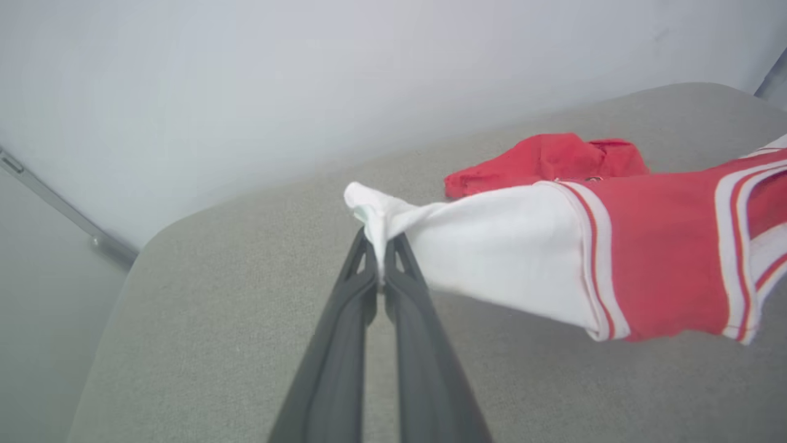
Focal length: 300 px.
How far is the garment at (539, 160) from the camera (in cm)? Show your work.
Real size ≈ 23.3 cm
Endpoints: (455, 172), (636, 148)
Size in pixels = √((636 − 455)² + (172 − 148)²) = 183 px
Distance = focal length × real size ÷ size in pixels = 300 × 23.3 ÷ 183 = 38.2 cm
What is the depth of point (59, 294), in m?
0.549
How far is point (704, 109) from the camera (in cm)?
46.0
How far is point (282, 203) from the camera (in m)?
0.462
